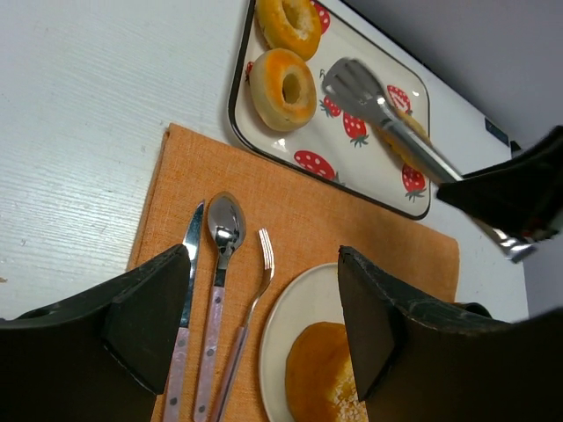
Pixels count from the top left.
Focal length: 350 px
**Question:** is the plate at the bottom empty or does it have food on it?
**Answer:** it has food on it

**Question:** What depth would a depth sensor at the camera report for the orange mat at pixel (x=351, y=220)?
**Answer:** 434 millimetres

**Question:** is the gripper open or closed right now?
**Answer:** it's open

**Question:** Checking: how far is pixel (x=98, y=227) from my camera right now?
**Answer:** 287 millimetres

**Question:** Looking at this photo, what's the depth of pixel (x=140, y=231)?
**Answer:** 299 millimetres

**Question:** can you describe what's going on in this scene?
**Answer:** a gripper is reaching over a table set with an orange-brown placemat, a knife, a spoon, a fork and a white plate. behind them is a tray with a strawberry pattern holding some round bread that looks like bagels. a blurry metal utensil, maybe tongs, is in front of the tray next to something black.

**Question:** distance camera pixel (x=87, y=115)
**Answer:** 299 millimetres

